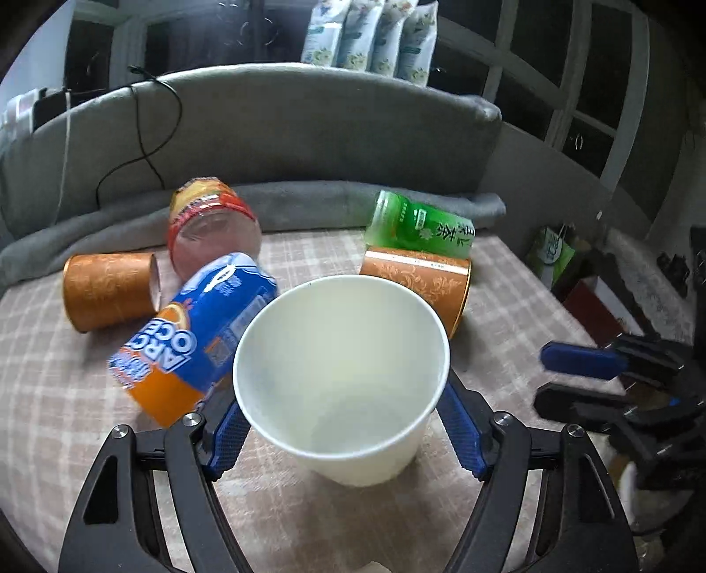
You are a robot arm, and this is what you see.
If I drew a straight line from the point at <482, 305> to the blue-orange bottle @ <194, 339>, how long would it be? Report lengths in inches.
10.6 in.
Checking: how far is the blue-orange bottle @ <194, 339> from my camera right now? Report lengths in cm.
13.2 cm.
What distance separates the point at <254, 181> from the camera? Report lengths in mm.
303 mm.
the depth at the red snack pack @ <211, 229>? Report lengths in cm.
18.7 cm.
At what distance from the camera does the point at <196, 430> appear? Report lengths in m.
0.068 m.
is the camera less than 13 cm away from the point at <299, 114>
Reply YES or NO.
NO.
